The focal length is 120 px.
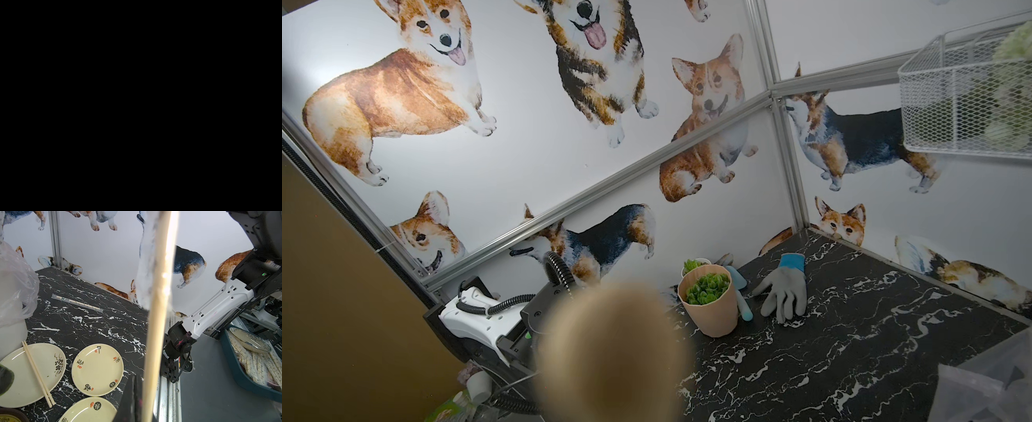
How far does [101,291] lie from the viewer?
0.65 m

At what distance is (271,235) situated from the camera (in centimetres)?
17.8

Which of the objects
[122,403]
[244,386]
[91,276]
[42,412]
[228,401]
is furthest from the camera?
[91,276]

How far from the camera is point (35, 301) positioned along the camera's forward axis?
28.9 centimetres

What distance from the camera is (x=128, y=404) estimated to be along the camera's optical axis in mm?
66

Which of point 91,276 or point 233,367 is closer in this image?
point 233,367

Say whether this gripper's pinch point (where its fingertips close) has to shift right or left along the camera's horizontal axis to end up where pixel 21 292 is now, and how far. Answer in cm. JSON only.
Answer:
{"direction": "left", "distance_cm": 25.8}

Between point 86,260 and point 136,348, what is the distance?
1.878 feet

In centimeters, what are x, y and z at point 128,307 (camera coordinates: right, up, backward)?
(-6.7, 4.8, -63.8)

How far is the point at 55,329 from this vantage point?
405mm

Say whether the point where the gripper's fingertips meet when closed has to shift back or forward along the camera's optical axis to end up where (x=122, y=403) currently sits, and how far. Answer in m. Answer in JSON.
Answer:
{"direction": "back", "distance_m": 0.029}

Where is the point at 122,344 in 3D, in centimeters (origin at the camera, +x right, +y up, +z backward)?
(-7.5, -10.2, -45.8)

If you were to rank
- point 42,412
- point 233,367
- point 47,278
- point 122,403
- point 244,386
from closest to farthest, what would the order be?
point 122,403
point 42,412
point 244,386
point 233,367
point 47,278

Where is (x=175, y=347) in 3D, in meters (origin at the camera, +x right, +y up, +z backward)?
(0.117, -0.099, -0.412)

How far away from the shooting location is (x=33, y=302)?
11.28 inches

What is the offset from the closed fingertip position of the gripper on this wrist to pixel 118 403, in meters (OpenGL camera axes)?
(-0.056, -0.172, -0.227)

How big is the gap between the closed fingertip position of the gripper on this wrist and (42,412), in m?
0.31

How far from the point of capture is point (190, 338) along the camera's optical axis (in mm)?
384

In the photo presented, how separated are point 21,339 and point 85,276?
0.52 metres

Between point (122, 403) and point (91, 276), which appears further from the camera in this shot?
point (91, 276)

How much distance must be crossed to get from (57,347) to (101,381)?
0.16m

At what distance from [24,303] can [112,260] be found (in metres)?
0.48

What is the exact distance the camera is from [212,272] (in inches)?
22.43

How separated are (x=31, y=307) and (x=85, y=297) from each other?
299mm

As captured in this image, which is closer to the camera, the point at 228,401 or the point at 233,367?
the point at 228,401

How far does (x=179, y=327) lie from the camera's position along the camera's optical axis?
0.42 meters

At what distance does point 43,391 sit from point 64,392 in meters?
0.05
